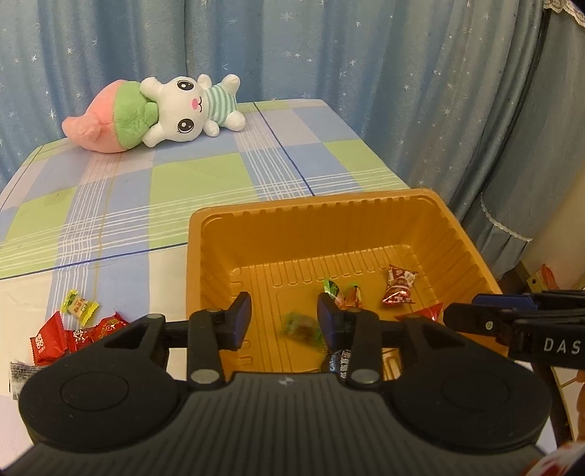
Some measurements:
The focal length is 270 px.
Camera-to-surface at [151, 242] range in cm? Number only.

30.3

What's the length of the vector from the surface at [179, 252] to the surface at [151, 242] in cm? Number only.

4.3

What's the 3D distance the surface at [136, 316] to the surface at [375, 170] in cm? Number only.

39.7

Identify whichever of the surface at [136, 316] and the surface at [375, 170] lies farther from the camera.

surface at [375, 170]

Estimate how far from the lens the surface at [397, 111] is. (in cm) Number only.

75.7

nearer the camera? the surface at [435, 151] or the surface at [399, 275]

surface at [399, 275]

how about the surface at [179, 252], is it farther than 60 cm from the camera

No

